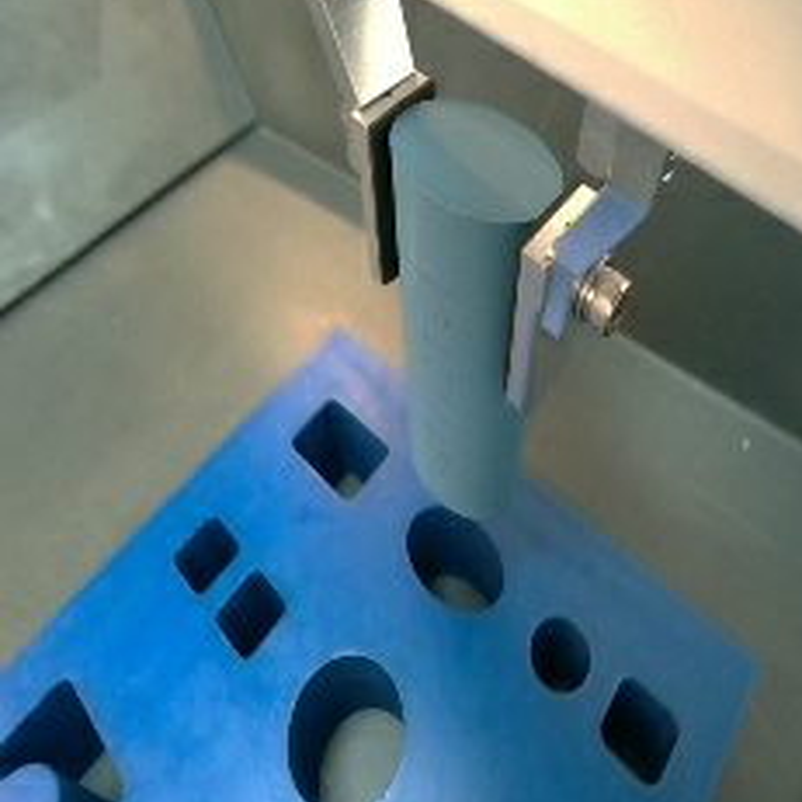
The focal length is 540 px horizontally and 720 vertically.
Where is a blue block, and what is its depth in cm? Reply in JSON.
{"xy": [571, 709], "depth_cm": 19.5}
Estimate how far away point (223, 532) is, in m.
0.25
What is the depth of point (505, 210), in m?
0.11
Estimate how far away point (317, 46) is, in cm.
41.1
